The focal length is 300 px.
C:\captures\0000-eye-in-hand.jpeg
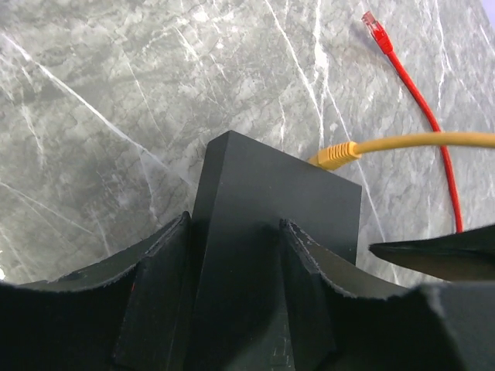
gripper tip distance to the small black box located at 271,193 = 0.023 metres
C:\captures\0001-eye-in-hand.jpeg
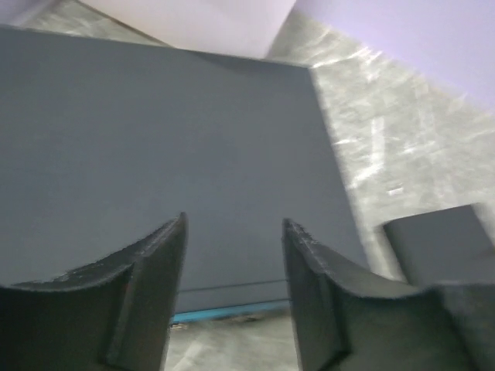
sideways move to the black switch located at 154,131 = 0.085 metres left
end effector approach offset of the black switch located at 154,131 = 0.145 metres
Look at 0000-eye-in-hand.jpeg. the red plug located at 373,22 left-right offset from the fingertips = 0.113 metres right
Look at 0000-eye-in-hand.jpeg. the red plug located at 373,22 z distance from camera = 0.259 metres
